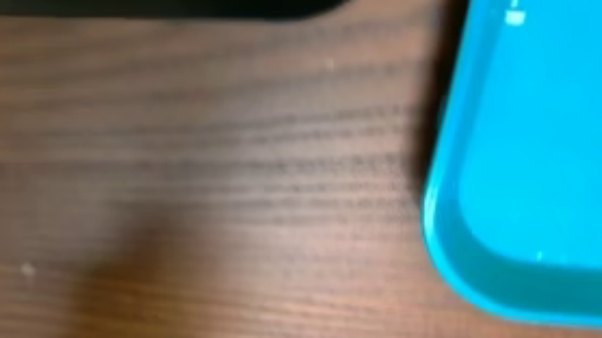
> Report the depth value at the point at [5, 27].
1) 203 millimeters
2) 441 millimeters
3) 2078 millimeters
4) 958 millimeters
1)
> From the camera, how far is the point at [98, 35]?
1) 104 millimeters
2) 206 millimeters
3) 53 millimeters
2)
> How much more depth does the point at [419, 310] have than the point at [375, 9]?
1) 115 millimeters
2) 60 millimeters
2)
